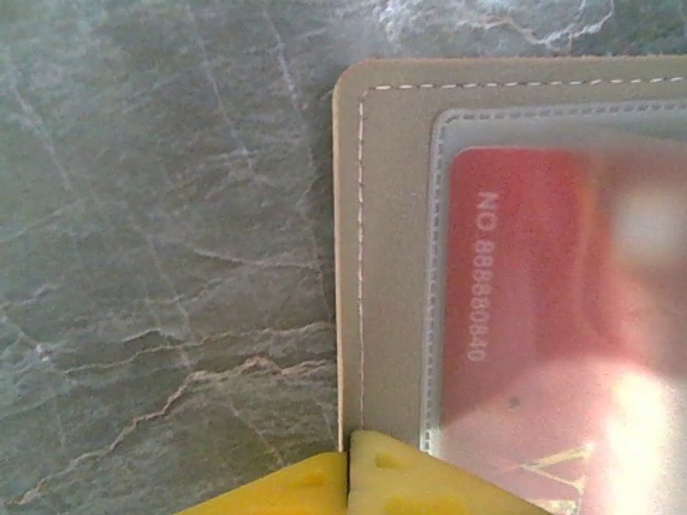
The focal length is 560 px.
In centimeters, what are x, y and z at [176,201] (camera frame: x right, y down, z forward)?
(-2.4, -0.8, 7.9)

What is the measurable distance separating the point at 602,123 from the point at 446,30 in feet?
0.084

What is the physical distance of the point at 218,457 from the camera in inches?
3.66

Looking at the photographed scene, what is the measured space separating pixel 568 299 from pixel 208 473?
65 millimetres

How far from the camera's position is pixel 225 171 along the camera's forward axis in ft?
0.260

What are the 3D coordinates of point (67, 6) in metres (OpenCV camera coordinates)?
(-0.035, -0.032, 0.070)

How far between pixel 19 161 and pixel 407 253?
0.181 feet

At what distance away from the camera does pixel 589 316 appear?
3.40 inches

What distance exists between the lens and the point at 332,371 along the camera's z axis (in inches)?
3.62

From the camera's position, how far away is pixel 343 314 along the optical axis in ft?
0.285

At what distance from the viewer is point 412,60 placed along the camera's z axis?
7.7 cm

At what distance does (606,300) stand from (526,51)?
40 millimetres

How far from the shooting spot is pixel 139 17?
0.235ft

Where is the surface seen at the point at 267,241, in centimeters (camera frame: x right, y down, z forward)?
(-1.1, -0.2, 8.3)

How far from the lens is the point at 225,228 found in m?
0.082

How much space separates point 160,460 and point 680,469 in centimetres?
9.0

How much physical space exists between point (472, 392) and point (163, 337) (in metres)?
0.050

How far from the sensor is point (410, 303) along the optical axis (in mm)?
86
